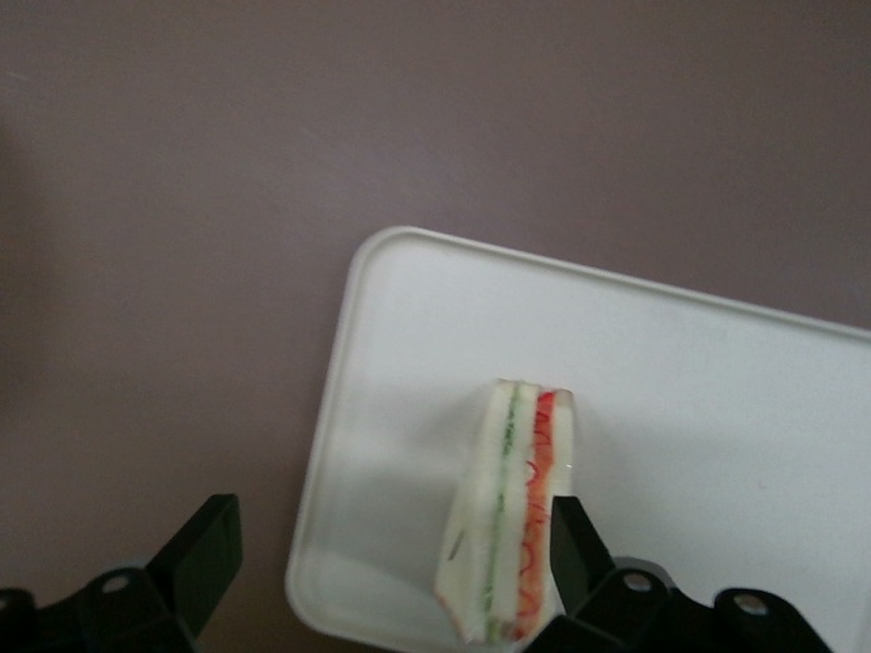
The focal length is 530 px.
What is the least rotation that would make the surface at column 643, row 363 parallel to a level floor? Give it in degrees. 0
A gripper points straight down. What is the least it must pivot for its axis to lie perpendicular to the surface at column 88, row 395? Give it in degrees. 0
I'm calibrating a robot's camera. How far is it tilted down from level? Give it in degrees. 86
